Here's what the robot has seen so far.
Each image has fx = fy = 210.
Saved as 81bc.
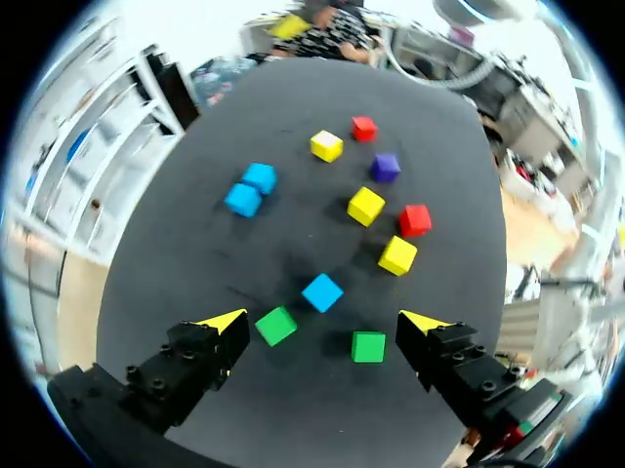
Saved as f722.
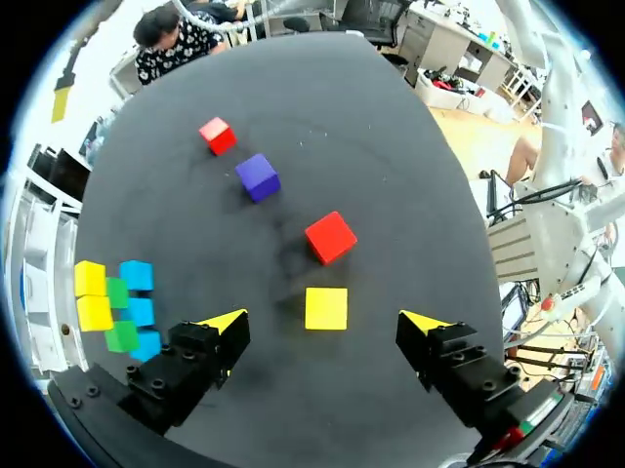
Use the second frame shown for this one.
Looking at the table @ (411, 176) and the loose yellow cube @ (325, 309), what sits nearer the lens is the loose yellow cube.
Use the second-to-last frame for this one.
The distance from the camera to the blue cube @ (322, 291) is 20 cm.
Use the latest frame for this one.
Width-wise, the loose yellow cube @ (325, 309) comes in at 3 cm.
